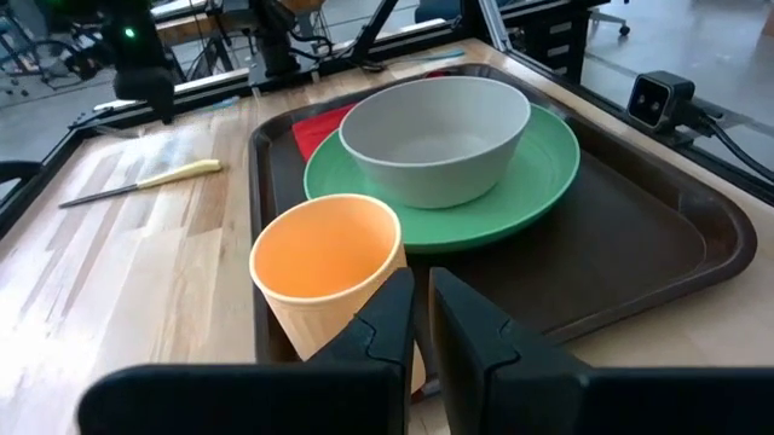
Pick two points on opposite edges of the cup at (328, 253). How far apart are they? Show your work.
True span: about 8.8 cm
Edge pixels: (272, 310), (381, 201)
Span in the image = sqrt((381 - 272)^2 + (310 - 201)^2) = 154 px
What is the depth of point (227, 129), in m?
0.606
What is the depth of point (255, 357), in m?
0.259
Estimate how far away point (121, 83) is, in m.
0.463
